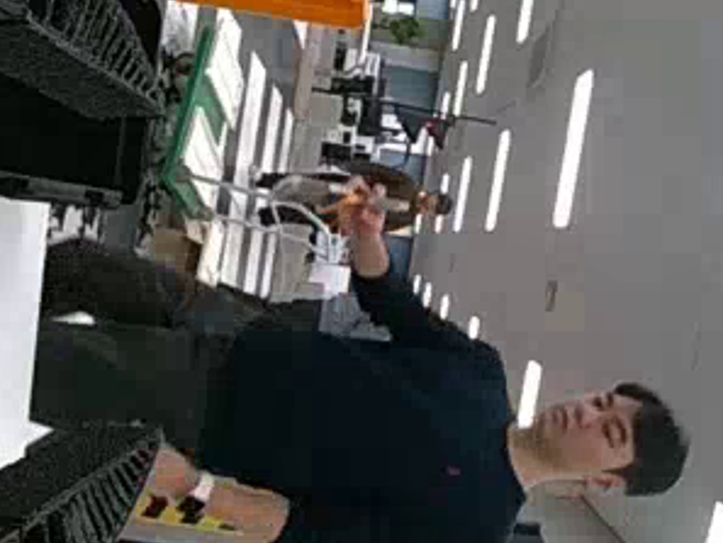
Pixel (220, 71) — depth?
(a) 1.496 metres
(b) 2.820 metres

b

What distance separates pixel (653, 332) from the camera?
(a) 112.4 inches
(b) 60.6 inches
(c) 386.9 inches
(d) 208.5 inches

a

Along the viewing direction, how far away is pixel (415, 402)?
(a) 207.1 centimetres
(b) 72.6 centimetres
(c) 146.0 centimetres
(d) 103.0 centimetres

d

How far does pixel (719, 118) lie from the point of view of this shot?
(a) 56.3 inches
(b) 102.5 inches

b

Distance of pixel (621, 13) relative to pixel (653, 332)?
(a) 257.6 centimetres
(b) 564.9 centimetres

a

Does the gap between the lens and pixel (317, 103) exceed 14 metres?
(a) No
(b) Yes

a

